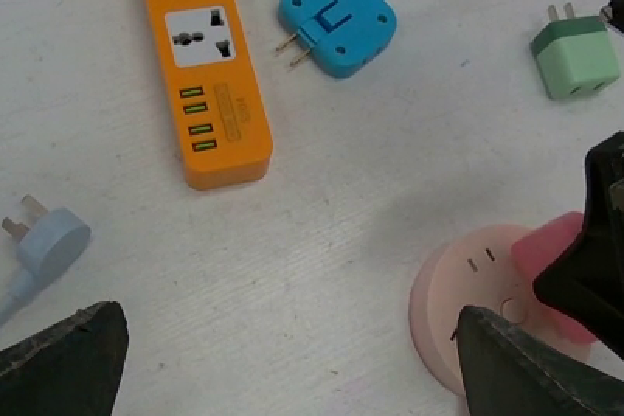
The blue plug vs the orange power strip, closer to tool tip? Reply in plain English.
My pick is the orange power strip.
